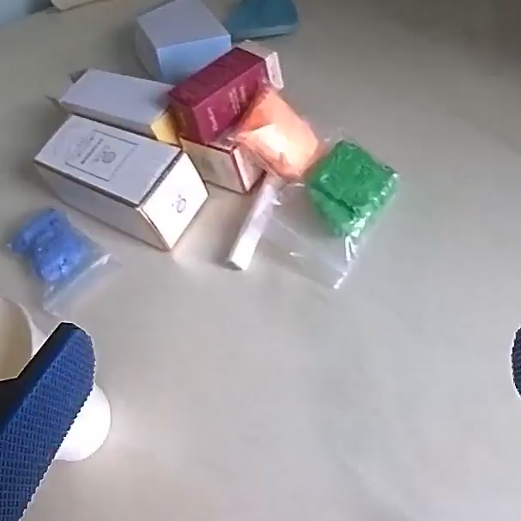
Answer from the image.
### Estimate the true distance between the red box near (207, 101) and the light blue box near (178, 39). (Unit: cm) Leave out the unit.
11.7

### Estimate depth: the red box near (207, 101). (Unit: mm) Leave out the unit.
311

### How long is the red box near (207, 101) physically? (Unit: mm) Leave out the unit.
68

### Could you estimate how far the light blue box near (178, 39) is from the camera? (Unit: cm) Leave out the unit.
39.9

